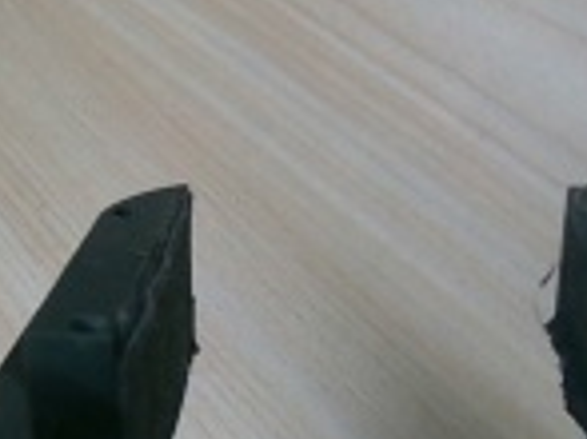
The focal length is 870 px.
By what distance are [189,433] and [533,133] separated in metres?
0.08

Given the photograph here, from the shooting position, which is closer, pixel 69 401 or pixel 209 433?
pixel 69 401

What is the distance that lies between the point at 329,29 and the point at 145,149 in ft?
0.15

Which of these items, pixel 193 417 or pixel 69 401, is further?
pixel 193 417

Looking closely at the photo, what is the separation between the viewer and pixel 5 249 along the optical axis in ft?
0.60

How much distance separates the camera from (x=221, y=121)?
0.592 feet

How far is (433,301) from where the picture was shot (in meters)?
0.15

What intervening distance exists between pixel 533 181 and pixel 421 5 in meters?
0.05

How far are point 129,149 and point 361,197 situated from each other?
5.3 centimetres

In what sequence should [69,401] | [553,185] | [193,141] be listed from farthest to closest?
[193,141] → [553,185] → [69,401]

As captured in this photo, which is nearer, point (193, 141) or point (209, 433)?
point (209, 433)

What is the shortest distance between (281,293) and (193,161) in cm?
3.6

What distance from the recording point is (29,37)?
0.679 ft

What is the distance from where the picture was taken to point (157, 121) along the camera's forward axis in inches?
7.31

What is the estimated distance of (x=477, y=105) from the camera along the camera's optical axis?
0.540 ft

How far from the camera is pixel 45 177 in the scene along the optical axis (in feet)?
0.62

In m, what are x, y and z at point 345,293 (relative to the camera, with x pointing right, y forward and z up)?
(0.009, 0.157, -0.013)

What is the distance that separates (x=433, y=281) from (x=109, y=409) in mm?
93

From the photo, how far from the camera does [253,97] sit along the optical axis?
18.1 centimetres

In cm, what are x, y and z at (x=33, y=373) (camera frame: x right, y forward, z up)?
(-2.1, 6.9, -1.2)

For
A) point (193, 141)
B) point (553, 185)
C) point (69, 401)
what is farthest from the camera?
point (193, 141)

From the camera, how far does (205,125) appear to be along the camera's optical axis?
18.1cm

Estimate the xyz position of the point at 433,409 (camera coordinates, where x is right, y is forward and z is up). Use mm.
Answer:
(23, 144, -31)
